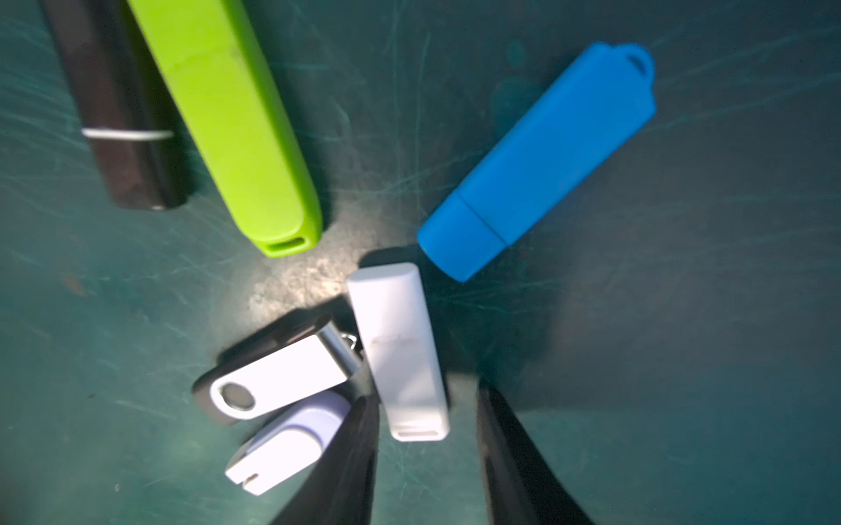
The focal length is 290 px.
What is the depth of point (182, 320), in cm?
9.7
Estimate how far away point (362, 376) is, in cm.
9.8
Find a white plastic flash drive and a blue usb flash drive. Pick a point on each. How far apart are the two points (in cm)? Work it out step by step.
White plastic flash drive: pixel (386, 288), depth ≈ 7.7 cm
Blue usb flash drive: pixel (594, 108), depth ≈ 5.7 cm
Gap in the image plane ≈ 5.5 cm
Depth gap = 7.7 - 5.7 = 2.0 cm
Distance = sqrt(gap in the image plane^2 + depth gap^2) = sqrt(5.5^2 + 2.0^2) = 5.9 cm
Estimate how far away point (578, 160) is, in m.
0.061
